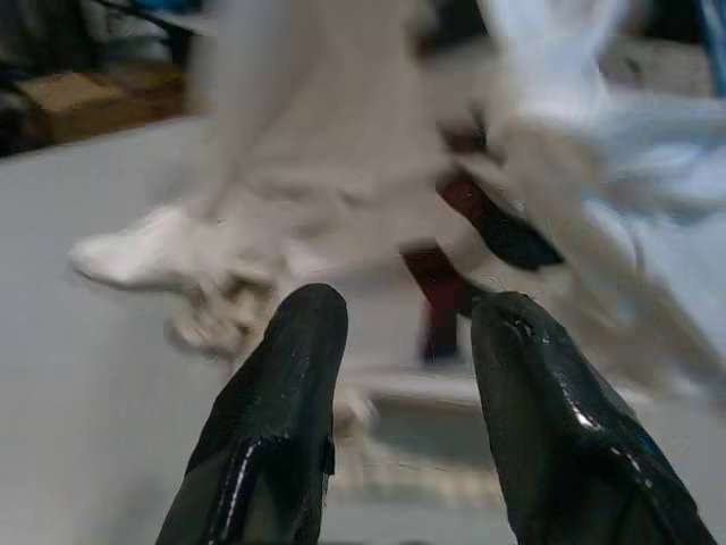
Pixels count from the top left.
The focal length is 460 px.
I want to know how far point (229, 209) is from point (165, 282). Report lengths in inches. 3.4 inches
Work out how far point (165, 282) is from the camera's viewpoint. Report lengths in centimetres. 35.5 centimetres
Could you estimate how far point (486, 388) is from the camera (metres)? 0.089 metres
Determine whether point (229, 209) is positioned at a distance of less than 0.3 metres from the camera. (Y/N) N
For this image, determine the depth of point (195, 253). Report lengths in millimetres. 364 millimetres
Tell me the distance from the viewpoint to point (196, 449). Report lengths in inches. 2.5 inches
